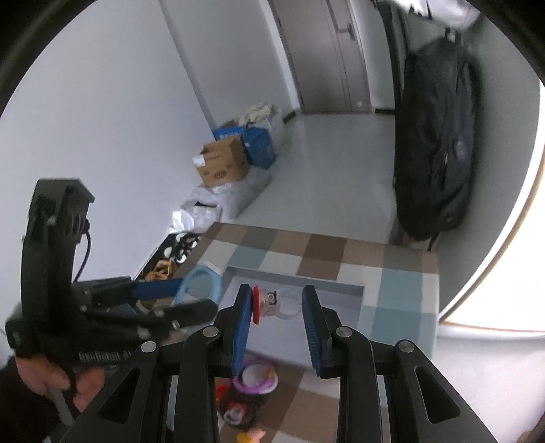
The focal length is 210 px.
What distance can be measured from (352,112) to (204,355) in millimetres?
2550

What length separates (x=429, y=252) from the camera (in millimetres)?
263

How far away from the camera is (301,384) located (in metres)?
0.200

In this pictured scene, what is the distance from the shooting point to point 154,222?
39.59 inches

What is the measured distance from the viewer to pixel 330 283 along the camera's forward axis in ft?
0.723

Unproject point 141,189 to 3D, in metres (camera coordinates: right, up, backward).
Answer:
(-0.707, 0.243, -0.898)

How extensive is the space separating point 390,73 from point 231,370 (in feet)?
8.060

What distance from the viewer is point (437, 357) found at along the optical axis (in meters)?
0.438

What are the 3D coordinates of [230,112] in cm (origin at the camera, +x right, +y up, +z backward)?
(-36.5, 94.0, -136.4)

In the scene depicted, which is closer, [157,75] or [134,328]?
[134,328]

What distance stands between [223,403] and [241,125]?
151.8cm

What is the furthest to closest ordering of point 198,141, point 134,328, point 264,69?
point 264,69 > point 198,141 > point 134,328

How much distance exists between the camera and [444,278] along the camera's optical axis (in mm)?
402

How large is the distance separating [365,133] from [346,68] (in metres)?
0.881

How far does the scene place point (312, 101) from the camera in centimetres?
205.7

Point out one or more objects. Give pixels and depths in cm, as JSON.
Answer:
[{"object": "red disc", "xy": [269, 305], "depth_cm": 12.0}]

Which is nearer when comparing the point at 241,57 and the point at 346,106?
the point at 241,57

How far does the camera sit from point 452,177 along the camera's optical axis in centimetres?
27.3
